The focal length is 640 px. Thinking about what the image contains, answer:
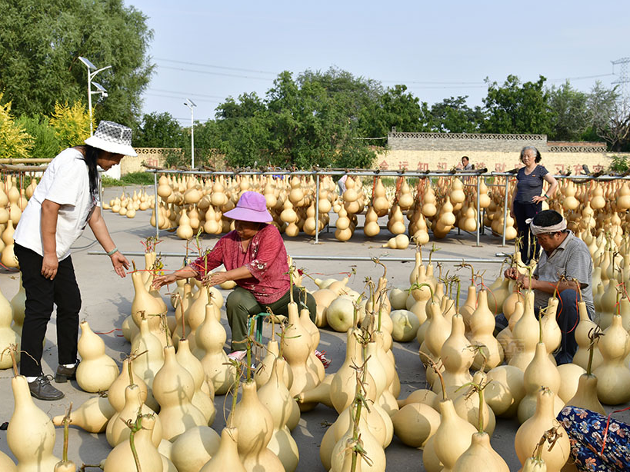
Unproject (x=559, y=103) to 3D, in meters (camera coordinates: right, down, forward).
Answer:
(22.97, -12.43, 60.02)

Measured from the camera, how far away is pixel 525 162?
8.76 m

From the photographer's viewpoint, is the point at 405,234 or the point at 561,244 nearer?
the point at 561,244

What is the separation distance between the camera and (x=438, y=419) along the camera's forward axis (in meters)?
3.31

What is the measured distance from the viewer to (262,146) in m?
32.0

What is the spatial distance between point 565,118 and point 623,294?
58555 mm

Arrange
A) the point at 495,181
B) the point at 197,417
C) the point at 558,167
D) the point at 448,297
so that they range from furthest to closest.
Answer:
1. the point at 558,167
2. the point at 495,181
3. the point at 448,297
4. the point at 197,417

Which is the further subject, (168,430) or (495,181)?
(495,181)

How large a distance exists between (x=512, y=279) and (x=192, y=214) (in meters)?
7.67

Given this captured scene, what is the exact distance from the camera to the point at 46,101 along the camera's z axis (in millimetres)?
31871

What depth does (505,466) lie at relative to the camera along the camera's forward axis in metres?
2.34

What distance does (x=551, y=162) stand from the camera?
124 feet

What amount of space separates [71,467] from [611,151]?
46571mm

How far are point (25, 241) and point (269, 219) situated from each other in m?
1.70

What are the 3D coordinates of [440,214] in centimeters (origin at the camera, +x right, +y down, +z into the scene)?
(232, -40, 1177)

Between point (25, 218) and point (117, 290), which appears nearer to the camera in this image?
point (25, 218)

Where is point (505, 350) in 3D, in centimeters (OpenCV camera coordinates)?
(127, 76, 421)

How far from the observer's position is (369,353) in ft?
10.3

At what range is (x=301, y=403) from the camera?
380 centimetres

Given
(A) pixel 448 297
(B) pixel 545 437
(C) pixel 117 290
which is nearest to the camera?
(B) pixel 545 437

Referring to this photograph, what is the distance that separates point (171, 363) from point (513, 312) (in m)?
2.63

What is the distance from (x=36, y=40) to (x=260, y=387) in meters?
31.9

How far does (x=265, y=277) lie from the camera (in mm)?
4853
